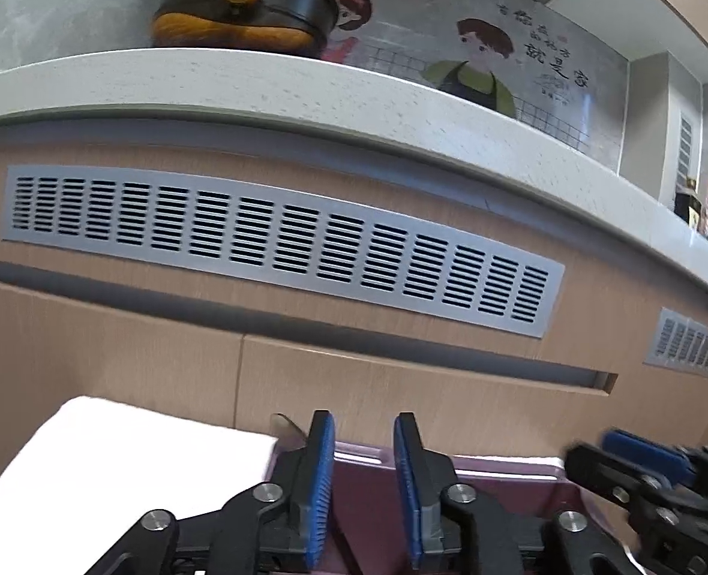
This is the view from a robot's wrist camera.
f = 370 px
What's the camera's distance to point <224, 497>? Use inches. Around 9.2 in
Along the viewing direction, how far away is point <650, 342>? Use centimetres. Around 36.3 cm
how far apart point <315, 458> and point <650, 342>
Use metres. Around 0.483 m
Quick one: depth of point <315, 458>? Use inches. Around 3.4 in
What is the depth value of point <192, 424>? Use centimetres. Around 31.3 cm
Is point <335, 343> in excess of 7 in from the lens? Yes
